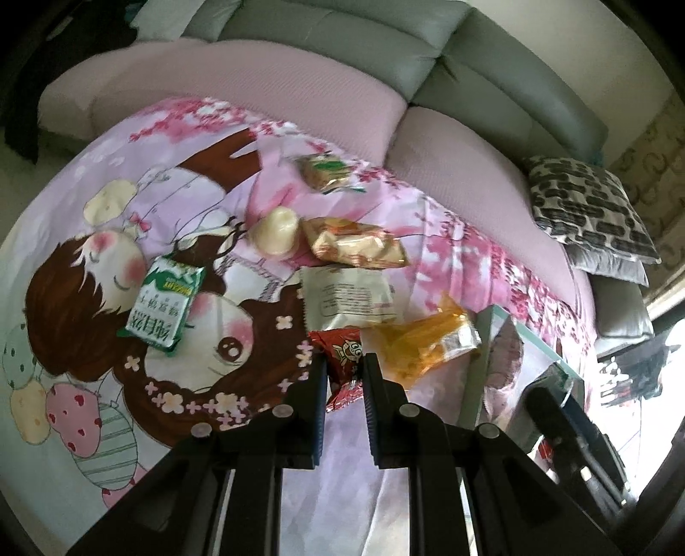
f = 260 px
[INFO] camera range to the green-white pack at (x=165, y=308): 15.3 cm.
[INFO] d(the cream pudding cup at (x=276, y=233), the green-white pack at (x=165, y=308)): 10.6 cm.
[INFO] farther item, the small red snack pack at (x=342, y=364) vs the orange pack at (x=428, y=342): The orange pack.
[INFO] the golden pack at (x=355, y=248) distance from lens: 21.9 cm.
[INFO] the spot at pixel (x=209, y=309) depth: 18.6 cm.
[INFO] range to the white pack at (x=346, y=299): 21.3 cm.
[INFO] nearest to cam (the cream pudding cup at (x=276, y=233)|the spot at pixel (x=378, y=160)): The cream pudding cup at (x=276, y=233).
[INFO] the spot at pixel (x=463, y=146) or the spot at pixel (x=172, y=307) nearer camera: The spot at pixel (x=172, y=307).
